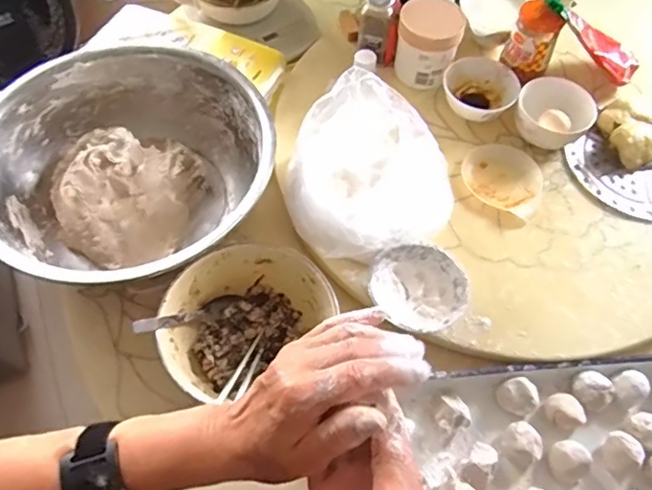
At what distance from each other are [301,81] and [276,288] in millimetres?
365

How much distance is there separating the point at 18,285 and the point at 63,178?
0.834 metres

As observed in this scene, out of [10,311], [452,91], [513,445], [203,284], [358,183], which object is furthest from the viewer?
[10,311]

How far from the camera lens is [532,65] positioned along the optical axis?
0.846m

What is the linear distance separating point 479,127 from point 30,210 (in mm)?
658

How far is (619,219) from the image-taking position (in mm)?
769

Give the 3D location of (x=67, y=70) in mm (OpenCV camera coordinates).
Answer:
(-365, -246, 788)

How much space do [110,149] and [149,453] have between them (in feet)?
1.699

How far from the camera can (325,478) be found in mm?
349

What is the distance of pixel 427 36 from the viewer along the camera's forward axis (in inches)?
32.08

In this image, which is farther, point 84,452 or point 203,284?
point 203,284

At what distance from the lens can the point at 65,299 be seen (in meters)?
1.460

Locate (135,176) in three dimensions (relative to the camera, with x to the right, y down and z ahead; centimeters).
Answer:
(-26.1, -9.4, 76.3)

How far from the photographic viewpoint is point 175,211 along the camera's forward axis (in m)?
0.781

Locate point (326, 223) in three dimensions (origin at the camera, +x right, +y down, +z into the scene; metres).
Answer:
(0.001, -0.026, 0.670)

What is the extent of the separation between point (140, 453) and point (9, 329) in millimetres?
1259

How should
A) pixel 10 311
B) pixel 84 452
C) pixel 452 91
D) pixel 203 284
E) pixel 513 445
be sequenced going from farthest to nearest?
pixel 10 311, pixel 452 91, pixel 203 284, pixel 513 445, pixel 84 452

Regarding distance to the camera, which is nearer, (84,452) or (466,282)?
(84,452)

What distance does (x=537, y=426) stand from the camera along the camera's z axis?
65.5 cm

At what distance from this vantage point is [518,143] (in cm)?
82.9

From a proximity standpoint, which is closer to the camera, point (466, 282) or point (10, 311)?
point (466, 282)

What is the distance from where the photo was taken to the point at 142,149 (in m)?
0.797

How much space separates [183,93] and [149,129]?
81 millimetres
